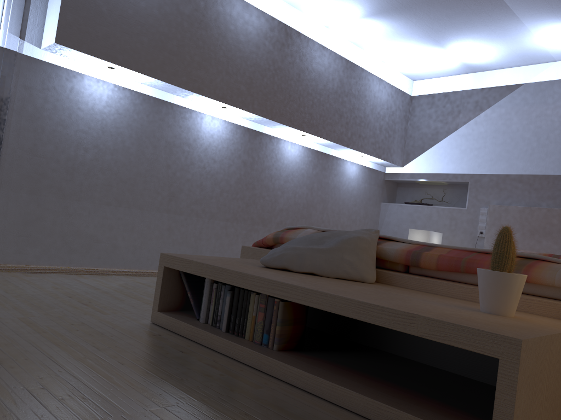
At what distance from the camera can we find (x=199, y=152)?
384 cm

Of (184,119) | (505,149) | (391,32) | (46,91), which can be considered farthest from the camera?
(505,149)

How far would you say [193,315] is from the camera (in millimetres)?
2102

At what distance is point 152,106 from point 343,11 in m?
1.84

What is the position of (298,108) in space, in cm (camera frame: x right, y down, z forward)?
(16, -90, 428)

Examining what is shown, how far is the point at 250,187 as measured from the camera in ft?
13.9

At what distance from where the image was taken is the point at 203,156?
12.7 ft

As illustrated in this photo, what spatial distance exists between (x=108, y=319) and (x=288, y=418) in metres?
1.12

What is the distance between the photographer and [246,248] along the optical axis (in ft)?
8.83

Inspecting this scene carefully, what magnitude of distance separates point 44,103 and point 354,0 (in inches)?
97.0

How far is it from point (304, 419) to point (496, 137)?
171 inches

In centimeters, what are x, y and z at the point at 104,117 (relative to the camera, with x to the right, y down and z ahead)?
(-119, -62, 328)

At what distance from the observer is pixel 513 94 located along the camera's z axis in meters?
4.78

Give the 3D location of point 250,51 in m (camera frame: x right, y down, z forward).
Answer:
(-0.24, -1.26, 3.85)

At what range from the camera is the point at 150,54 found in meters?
3.25

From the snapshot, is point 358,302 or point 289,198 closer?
point 358,302

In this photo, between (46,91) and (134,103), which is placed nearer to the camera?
(46,91)

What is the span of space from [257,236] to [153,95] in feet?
4.98

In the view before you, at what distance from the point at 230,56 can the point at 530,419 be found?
3.22m

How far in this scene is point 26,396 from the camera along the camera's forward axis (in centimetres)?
115

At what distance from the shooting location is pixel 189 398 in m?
1.28

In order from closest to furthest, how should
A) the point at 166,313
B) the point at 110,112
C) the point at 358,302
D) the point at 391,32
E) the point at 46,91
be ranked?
the point at 358,302
the point at 166,313
the point at 46,91
the point at 110,112
the point at 391,32
